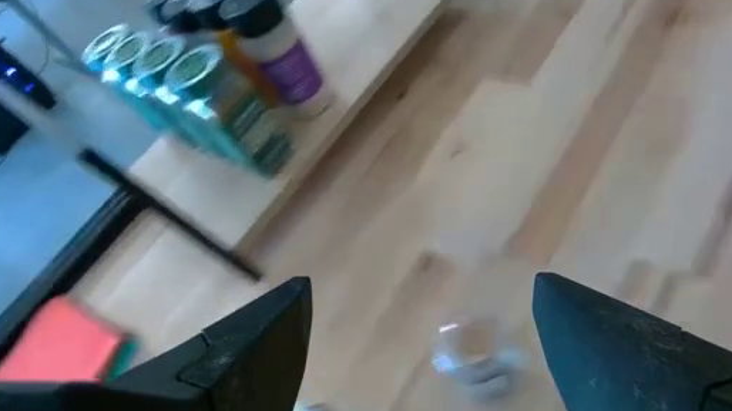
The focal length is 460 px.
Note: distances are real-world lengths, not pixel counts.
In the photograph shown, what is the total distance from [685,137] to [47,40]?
12.500 ft

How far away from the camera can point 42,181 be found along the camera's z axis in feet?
7.791

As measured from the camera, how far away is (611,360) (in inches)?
2.90

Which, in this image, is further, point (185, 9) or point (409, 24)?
point (409, 24)

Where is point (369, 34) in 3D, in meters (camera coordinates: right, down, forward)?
(0.004, -0.170, 0.462)

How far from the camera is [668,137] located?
0.331 meters

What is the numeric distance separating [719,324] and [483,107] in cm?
24.3

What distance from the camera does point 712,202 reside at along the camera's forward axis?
0.964 feet

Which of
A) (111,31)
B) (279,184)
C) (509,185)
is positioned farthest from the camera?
(111,31)

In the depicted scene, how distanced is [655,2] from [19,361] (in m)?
0.665

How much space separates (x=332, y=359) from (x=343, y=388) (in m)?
0.024

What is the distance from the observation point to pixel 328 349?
33.6 centimetres

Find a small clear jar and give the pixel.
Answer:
[470, 356]

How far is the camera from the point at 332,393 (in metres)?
0.316

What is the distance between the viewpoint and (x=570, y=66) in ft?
1.322

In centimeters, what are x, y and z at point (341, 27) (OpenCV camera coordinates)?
(-2.6, -18.6, 48.7)

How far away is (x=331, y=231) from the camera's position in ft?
1.303

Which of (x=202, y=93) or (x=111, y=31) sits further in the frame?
(x=111, y=31)
